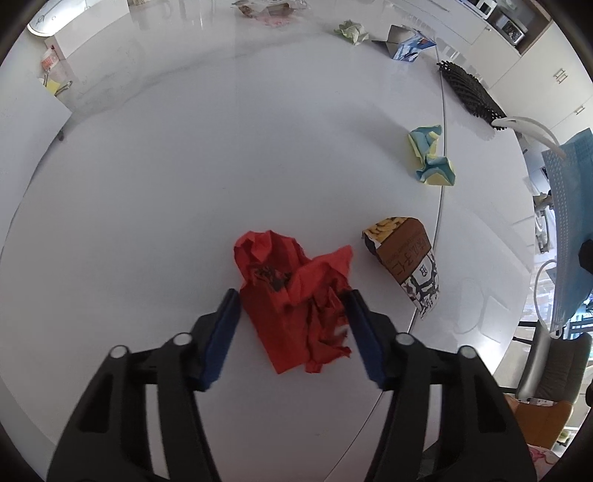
Q: Give me the depth of the yellow-blue paper wad at (432, 156).
A: It's roughly 5.3 inches from the lens.
Q: Which of these two is further from the camera: the spot at (298, 340), the brown snack wrapper at (408, 260)?
A: The brown snack wrapper at (408, 260) lies farther out.
Q: Which is closest to the camera between the white round table at (167, 185) and the crumpled red paper at (282, 282)?
A: The crumpled red paper, I think.
Q: Along the viewing direction, how far away is the spot at (312, 146)?
A: It's about 6.0 inches away.
Q: In this picture, how far from the camera is the spot at (292, 356)?
A: It's about 4.0 inches away.
Q: Find the distance between the spot at (215, 107) and the camera.
A: It's roughly 5.9 inches from the lens.
Q: Which is nearer in depth, the spot at (255, 78) or the spot at (278, 303)?
A: The spot at (278, 303), I think.
Q: Tell me the distance from the camera to the spot at (277, 204).
A: 5.5 inches.
